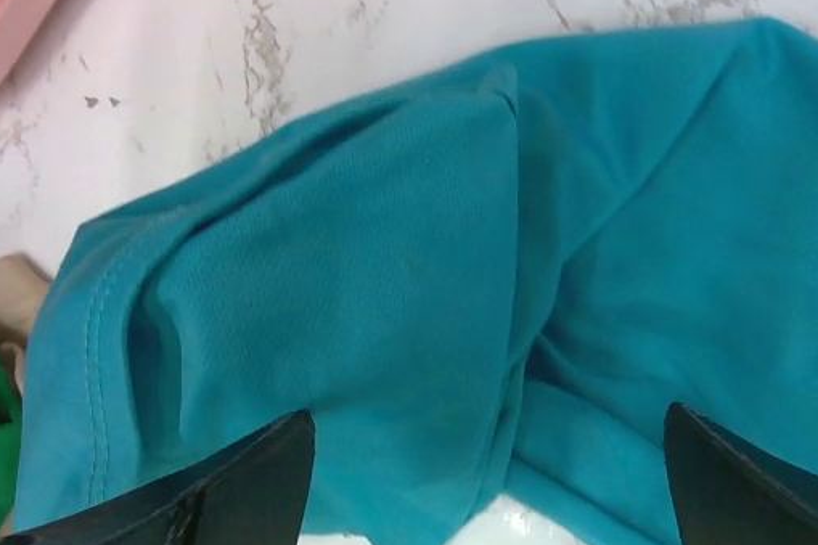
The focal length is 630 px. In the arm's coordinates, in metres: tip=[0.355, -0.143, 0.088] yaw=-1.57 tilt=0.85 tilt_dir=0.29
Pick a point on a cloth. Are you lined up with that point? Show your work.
Cloth: at (486, 261)
Going straight down, the gripper lands at: (542, 392)
Error right in the image: about -0.007 m
Error up in the image: about 0.040 m
Image right, in the arm's axes = (cos(yaw), sin(yaw)) = (cos(-1.57), sin(-1.57)) = (0.001, -1.000)
Image up, in the arm's axes = (-sin(yaw), cos(yaw)) = (1.000, 0.001)
Move = error right * image right + error up * image up = -0.007 * (0.001, -1.000) + 0.040 * (1.000, 0.001) = (0.040, 0.007) m
New position = tip + move = (0.355, -0.143) + (0.040, 0.007) = (0.395, -0.136) m
Length of the move = sqrt(0.040^2 + 0.007^2) = 0.041 m
Lined up (within 0.02 m)? 0.041 >= 0.02, so no
